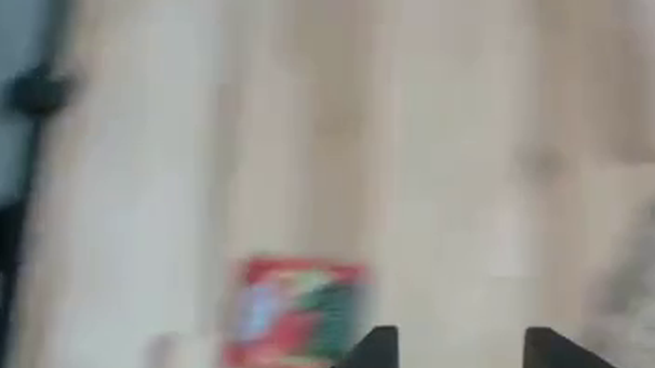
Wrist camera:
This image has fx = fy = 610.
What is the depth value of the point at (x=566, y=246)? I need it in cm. approximately 29.8 cm
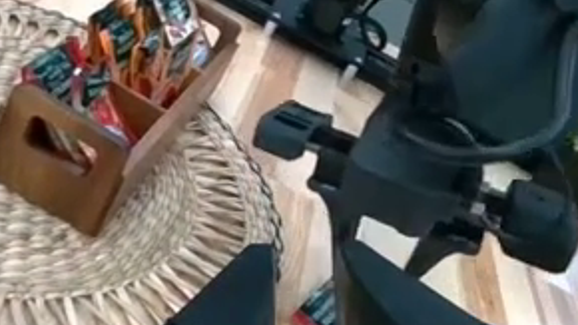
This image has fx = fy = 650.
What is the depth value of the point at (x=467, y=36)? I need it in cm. approximately 26.7 cm
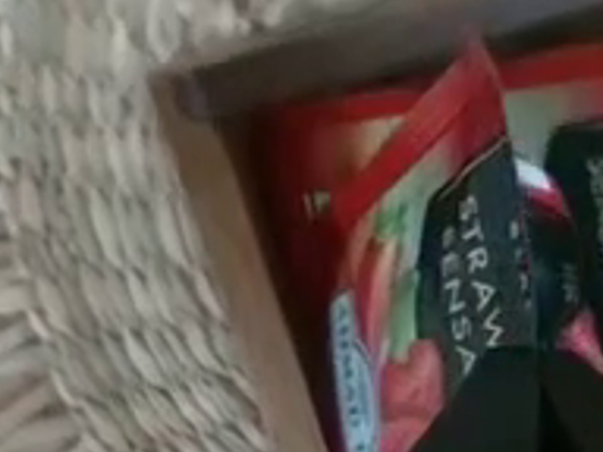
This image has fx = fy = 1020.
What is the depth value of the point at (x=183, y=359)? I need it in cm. approximately 21.2 cm
